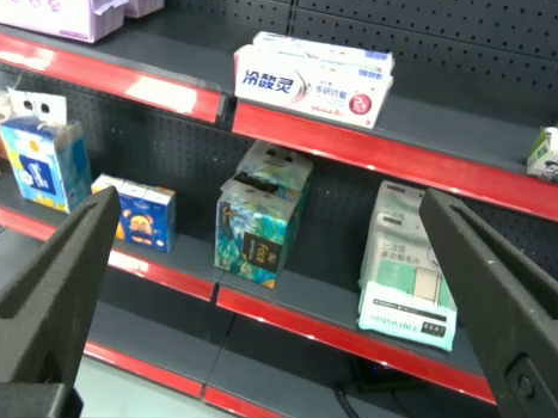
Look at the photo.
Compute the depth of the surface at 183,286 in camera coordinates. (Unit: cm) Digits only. 77.2
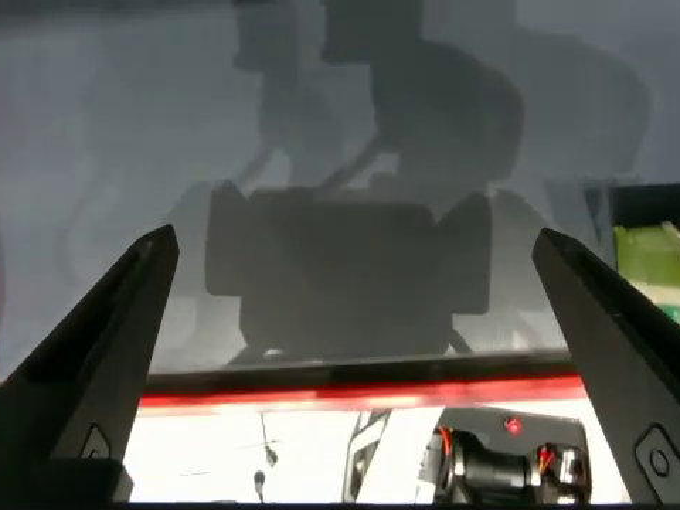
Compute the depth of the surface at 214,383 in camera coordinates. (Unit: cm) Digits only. 17.1
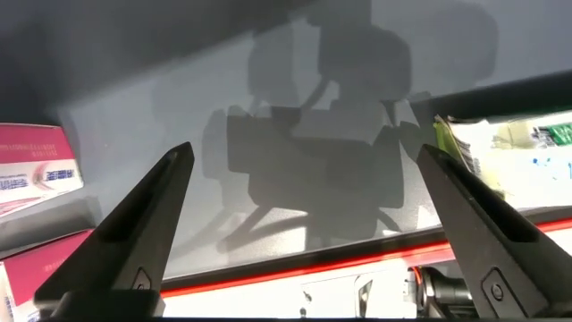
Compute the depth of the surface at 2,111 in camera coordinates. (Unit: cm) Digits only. 21.5
